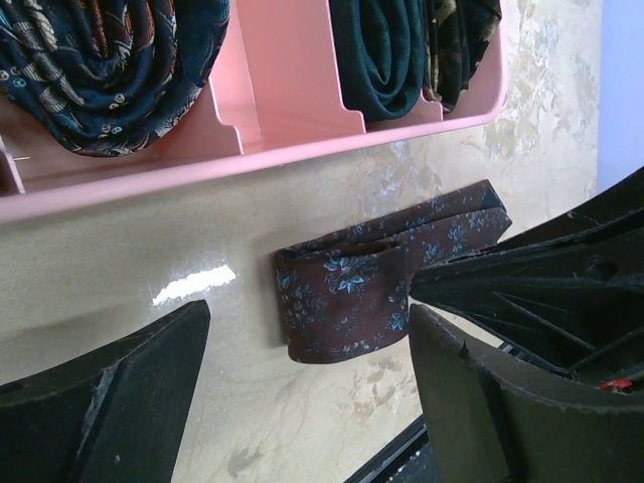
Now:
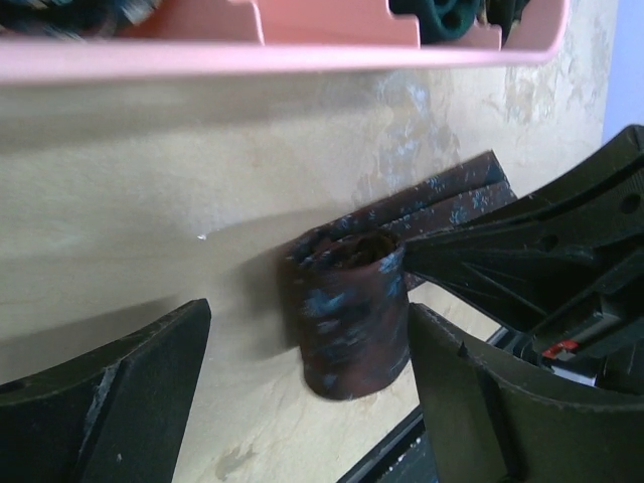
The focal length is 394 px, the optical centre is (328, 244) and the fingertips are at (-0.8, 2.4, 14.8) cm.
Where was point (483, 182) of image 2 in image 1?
[479, 206]
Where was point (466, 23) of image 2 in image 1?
[411, 103]
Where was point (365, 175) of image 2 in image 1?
[351, 216]
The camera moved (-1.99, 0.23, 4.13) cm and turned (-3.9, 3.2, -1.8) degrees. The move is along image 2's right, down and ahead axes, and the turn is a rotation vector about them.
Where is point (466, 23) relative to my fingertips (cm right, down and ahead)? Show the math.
Same point in image 1: (411, 103)
Lens distortion: small
Corrected for the turn = (411, 103) rotated by (3.9, -3.2, 1.8) degrees = (395, 76)
Shift in x = 395 - 466 = -71 px
Pixels from centre = 395 - 328 = 67 px
Depth = (focal length × move right - pixels from centre × move ahead) / shift = (394 × (-1.99) - 67 × 4.13) / (-71) = (-784.06 - 276.71) / (-71) = -1060.77 / (-71) = 14.9 cm
Right of the camera ≈ 5.3 cm
Down from the camera ≈ -8.5 cm
Offset = (right, down, depth) - fingertips = (5.3, -8.5, 14.9) - (-0.8, 2.4, 14.8) = (6.1, -10.9, 0.1) cm
Between the fingers? no
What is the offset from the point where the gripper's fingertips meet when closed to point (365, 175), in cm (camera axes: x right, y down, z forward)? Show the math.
Same point in image 1: (351, 216)
Lens distortion: small
Corrected for the turn = (351, 216) rotated by (3.9, -3.2, 1.8) degrees = (330, 189)
Shift in x = 330 - 365 = -35 px
Pixels from centre = 330 - 328 = 2 px
Depth = (focal length × move right - pixels from centre × move ahead) / shift = (394 × (-1.99) - 2 × 4.13) / (-35) = (-784.06 - 8.26) / (-35) = -792.32 / (-35) = 22.6 cm
Right of the camera = (x - centre x) × depth / focal length = (365 - 328) × 22.6 / 394 = 2.1 cm
Down from the camera = (y - centre y) × depth / focal length = (175 - 244) × 22.6 / 394 = -4.0 cm
Offset = (right, down, depth) - fingertips = (2.1, -4.0, 22.6) - (-0.8, 2.4, 14.8) = (2.9, -6.4, 7.8) cm
Between the fingers? no
